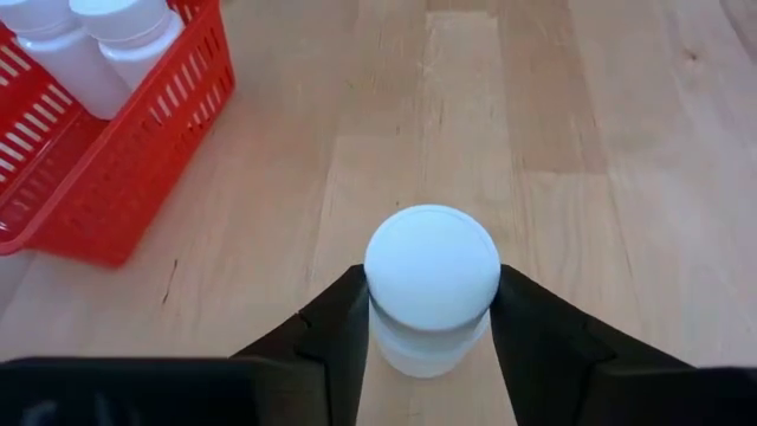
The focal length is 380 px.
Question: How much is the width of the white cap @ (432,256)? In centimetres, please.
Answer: Roughly 3.7 centimetres.

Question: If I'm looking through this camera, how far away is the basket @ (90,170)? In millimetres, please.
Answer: The camera is 148 millimetres from the basket @ (90,170).

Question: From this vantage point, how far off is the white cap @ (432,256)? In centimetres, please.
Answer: Maybe 10.6 centimetres.

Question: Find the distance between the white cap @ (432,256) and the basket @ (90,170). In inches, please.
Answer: 5.4 inches

